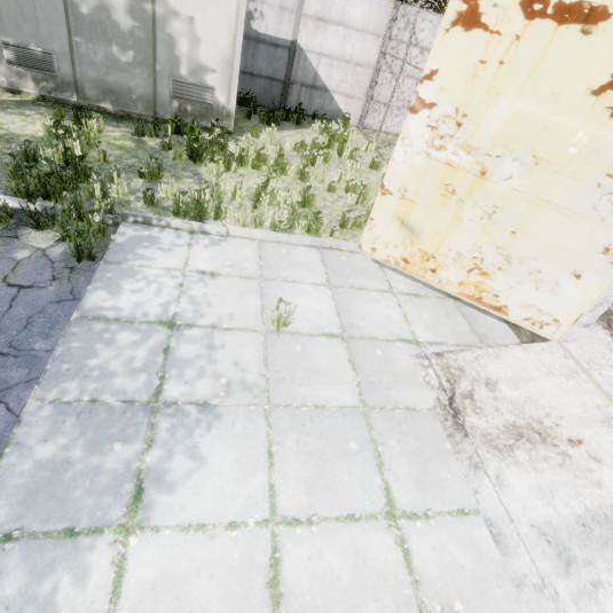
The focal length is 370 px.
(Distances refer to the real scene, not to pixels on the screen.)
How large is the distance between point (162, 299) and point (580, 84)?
480 cm

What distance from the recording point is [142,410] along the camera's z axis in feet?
10.6

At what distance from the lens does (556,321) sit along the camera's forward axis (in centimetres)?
459

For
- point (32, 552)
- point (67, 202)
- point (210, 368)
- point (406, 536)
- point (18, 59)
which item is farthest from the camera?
point (18, 59)

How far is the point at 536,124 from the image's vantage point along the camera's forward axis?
367 cm

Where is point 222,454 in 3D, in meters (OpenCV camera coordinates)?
(-0.70, 1.22, 3.11)

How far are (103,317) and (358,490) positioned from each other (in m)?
3.03

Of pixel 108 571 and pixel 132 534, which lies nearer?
pixel 108 571

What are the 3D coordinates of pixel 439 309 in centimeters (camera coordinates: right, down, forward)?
(195, 3, 545)

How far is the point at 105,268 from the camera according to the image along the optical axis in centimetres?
444

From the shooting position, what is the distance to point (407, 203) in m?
4.66

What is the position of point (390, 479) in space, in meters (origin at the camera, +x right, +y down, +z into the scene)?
(0.73, 1.50, 3.30)

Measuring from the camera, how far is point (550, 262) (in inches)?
169

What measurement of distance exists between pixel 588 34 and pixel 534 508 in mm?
4208

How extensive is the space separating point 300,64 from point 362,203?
23.1ft

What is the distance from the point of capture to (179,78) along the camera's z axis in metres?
8.24

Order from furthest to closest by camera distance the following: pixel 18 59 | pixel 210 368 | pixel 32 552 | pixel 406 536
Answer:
1. pixel 18 59
2. pixel 210 368
3. pixel 406 536
4. pixel 32 552

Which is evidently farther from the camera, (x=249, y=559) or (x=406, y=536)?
(x=406, y=536)

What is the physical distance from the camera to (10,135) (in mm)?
6475

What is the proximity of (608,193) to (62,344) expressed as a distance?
222 inches

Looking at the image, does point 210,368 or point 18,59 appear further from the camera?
point 18,59

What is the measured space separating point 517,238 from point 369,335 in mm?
2069

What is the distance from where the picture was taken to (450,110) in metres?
3.93
